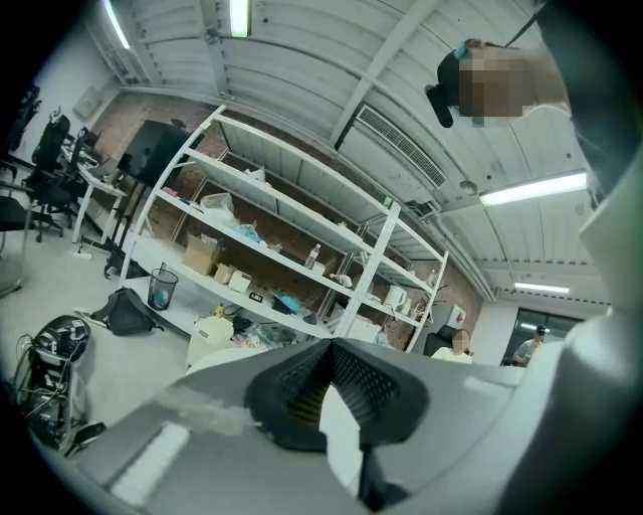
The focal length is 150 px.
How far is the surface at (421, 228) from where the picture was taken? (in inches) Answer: Approx. 86.4 inches.
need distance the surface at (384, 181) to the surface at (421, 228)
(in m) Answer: Approx. 1.045 meters.
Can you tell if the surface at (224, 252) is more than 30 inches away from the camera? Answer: Yep.
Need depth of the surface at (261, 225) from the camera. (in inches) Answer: Approx. 60.6 inches.
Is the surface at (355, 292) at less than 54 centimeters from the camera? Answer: Nope.
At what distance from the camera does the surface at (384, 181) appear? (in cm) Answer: Approx. 175.0 centimeters.
